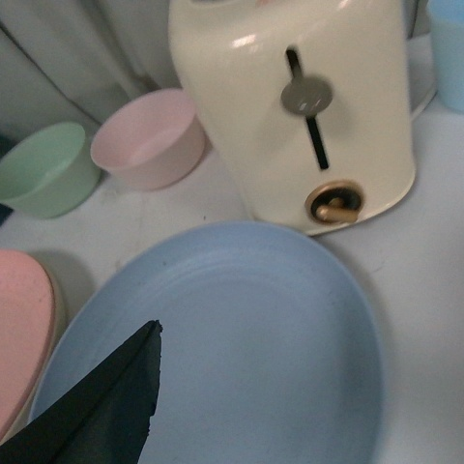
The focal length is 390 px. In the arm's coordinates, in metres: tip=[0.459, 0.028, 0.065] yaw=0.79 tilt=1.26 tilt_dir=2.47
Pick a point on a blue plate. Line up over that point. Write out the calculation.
Blue plate: pixel (222, 338)
Where the gripper would land: (361, 437)
Gap right in the image: about -0.086 m
Gap up in the image: about 0.071 m
Image right, in the arm's axes = (cos(yaw), sin(yaw)) = (cos(0.79), sin(0.79)) = (0.704, 0.710)
Image up, in the arm's axes = (-sin(yaw), cos(yaw)) = (-0.710, 0.704)
Move = gap right * image right + gap up * image up = -0.086 * (0.704, 0.710) + 0.071 * (-0.710, 0.704) = (-0.111, -0.011) m
Target = tip + move = (0.459, 0.028) + (-0.111, -0.011) = (0.348, 0.017) m
Distance to move = sqrt((-0.111)^2 + (-0.011)^2) = 0.112 m
Already lined up (within 0.02 m)? 0.112 >= 0.02, so no
